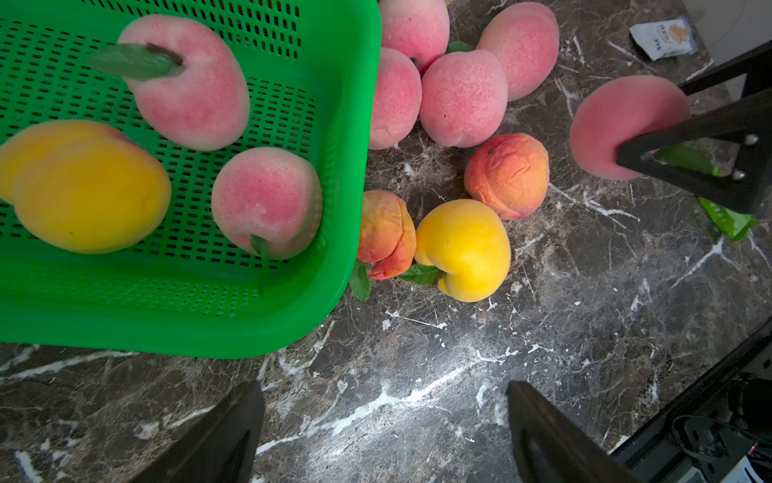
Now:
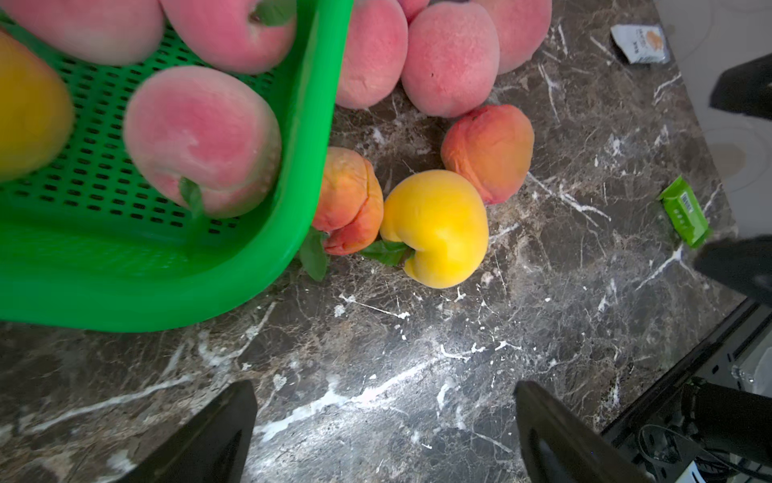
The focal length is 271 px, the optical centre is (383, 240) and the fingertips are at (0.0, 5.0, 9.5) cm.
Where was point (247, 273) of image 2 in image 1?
[310, 309]
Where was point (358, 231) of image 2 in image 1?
[396, 262]
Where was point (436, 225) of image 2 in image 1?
[461, 251]
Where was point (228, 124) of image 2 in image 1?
[286, 193]
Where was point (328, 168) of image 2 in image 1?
[370, 214]
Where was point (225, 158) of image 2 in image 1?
[286, 219]
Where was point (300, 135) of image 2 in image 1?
[340, 197]
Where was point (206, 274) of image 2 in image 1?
[280, 312]
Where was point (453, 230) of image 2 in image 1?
[477, 254]
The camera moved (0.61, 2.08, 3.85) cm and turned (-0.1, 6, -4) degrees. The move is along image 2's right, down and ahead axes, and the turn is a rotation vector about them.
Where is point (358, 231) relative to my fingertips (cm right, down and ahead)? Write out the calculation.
Match in image 1: (396, 262)
Lens distortion: small, but non-square pixels can throw off triangulation
Estimated depth: about 17.5 cm
Right of the camera = (x - centre x) * depth / focal length = (358 - 383) * 17.5 / 271 = -1.6 cm
Down from the camera = (y - centre y) * depth / focal length = (231 - 240) * 17.5 / 271 = -0.6 cm
Offset = (right, down, depth) - fingertips = (-1.6, -0.6, 17.5) - (0.0, 5.0, 9.5) = (-1.6, -5.6, 8.0) cm
Between the fingers? no
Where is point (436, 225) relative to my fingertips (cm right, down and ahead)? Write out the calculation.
Match in image 1: (461, 251)
Lens distortion: small
Corrected for the turn = (461, 251) rotated by (0.1, -6, 4) degrees = (430, 255)
Shift in y = 255 - 225 = 30 px
Pixels from centre = 255 - 240 = 15 px
Depth = (focal length * move down - pixels from centre * move ahead) / shift = (271 * 2.08 - 15 * 3.85) / 30 = (563.68 - 57.75) / 30 = 505.93 / 30 = 16.9 cm
Right of the camera = (x - centre x) * depth / focal length = (436 - 383) * 16.9 / 271 = 3.3 cm
Down from the camera = (y - centre y) * depth / focal length = (225 - 240) * 16.9 / 271 = -0.9 cm
Offset = (right, down, depth) - fingertips = (3.3, -0.9, 16.9) - (0.0, 5.0, 9.5) = (3.3, -5.9, 7.4) cm
Between the fingers? no
